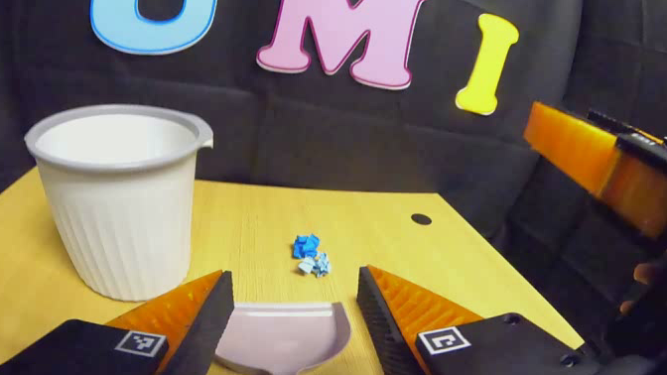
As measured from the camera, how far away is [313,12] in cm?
54.2

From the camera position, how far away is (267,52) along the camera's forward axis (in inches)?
22.40

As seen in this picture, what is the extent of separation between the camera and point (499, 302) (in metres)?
0.510

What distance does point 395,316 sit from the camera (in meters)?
0.106

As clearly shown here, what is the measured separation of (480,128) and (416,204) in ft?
0.965

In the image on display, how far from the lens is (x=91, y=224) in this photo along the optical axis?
268 millimetres

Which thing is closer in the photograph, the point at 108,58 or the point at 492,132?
the point at 108,58

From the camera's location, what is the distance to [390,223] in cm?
72.1

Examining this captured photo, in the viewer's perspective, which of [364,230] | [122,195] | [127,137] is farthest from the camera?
[364,230]

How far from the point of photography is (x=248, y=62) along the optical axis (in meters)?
0.576

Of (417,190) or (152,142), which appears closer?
(152,142)

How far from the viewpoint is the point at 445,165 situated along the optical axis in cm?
83.2

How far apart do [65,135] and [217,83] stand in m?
0.357

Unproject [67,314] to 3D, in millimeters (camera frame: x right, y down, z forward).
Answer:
(-342, 223, 286)

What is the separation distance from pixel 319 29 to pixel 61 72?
60.0cm

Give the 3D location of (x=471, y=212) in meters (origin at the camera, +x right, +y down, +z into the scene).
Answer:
(0.448, 0.105, 0.959)

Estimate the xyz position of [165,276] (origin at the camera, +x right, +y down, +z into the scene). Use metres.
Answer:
(-0.220, 0.147, 0.375)

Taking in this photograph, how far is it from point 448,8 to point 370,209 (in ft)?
1.891

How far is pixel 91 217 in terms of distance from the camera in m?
0.262

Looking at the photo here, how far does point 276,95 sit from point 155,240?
0.435 m

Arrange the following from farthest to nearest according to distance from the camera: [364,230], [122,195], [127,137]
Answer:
1. [364,230]
2. [127,137]
3. [122,195]

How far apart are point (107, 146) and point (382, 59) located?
563 millimetres

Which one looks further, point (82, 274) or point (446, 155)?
point (446, 155)
